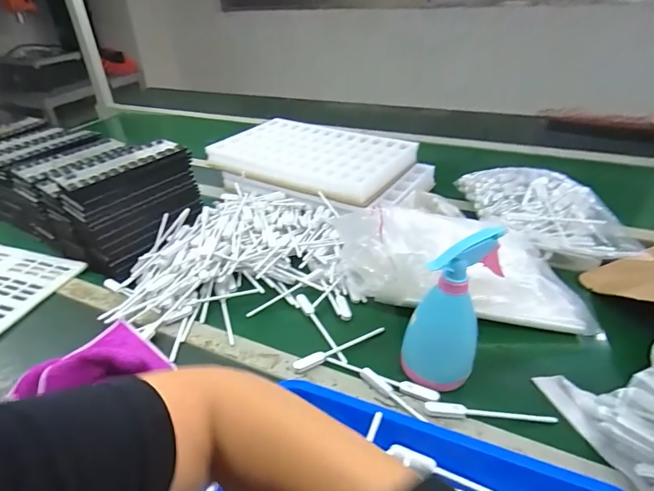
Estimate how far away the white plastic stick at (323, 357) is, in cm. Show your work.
Endpoints: (294, 371), (383, 327)
Real span ≈ 13.6 cm
Span in the image = √((383 - 294)² + (371 - 327)²) = 99 px
Focal length ≈ 400 px
Distance = focal length · real span / span in the image = 400 · 13.6 / 99 = 54.9 cm
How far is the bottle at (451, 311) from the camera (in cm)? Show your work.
Endpoints: (484, 227), (444, 391)
Real span ≈ 19.7 cm
Span in the image = √((484 - 444)² + (391 - 227)²) = 169 px
Distance = focal length · real span / span in the image = 400 · 19.7 / 169 = 46.6 cm
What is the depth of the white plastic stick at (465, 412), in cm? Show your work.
Endpoints: (425, 409), (556, 417)
Real span ≈ 15.1 cm
Span in the image = √((556 - 425)² + (417 - 409)²) = 131 px
Distance = focal length · real span / span in the image = 400 · 15.1 / 131 = 46.1 cm
